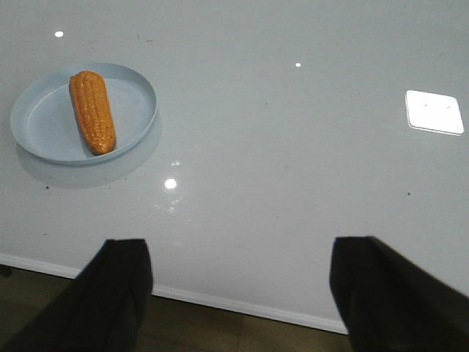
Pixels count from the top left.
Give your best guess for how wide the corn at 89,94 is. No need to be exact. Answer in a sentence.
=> Side to side, the width of the corn at 89,94 is about 4 cm.
